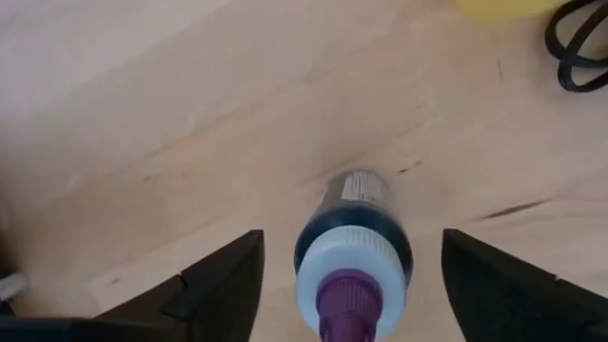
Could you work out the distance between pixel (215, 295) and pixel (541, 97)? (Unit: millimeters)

165 mm.

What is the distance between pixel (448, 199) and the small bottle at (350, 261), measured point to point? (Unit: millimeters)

106 mm.

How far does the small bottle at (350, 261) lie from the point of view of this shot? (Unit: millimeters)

86 mm.

